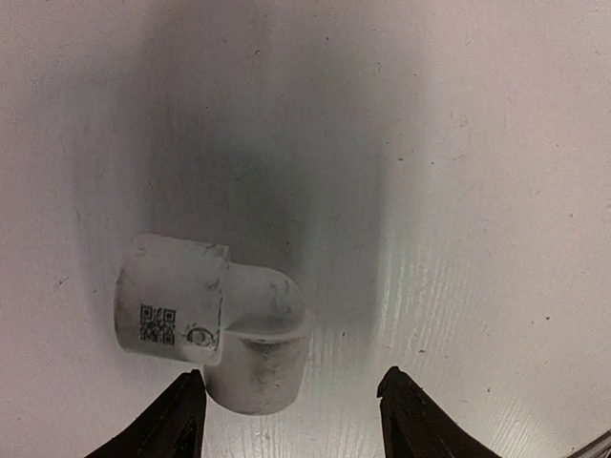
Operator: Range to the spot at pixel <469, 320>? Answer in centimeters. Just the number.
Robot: 13.0
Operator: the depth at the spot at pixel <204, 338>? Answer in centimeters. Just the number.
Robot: 7.8
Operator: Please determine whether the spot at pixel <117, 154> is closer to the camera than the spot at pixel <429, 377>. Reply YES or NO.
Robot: YES.
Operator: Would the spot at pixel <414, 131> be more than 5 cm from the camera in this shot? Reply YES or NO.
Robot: YES.
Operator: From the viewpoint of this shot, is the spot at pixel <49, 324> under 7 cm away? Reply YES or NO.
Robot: NO.
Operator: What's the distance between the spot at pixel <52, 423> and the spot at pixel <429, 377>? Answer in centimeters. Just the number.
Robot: 20.3
